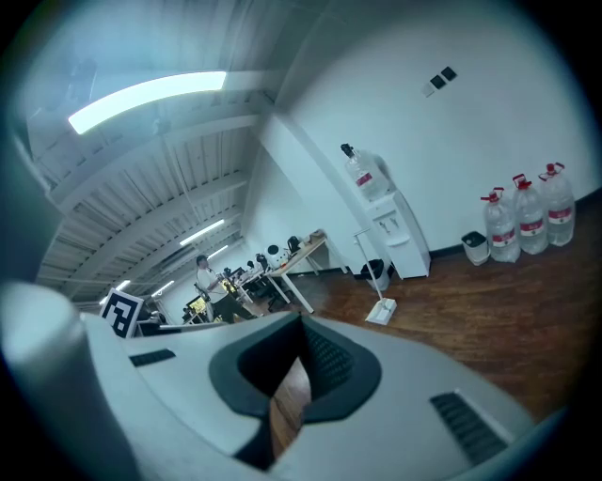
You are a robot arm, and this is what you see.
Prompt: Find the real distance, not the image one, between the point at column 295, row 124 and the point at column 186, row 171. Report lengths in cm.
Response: approximately 203.5 cm

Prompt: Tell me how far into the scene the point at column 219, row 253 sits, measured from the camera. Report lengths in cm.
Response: approximately 513.1 cm

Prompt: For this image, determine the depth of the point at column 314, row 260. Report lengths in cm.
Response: approximately 297.8 cm

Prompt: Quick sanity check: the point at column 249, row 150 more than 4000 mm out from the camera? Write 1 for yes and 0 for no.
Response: 0

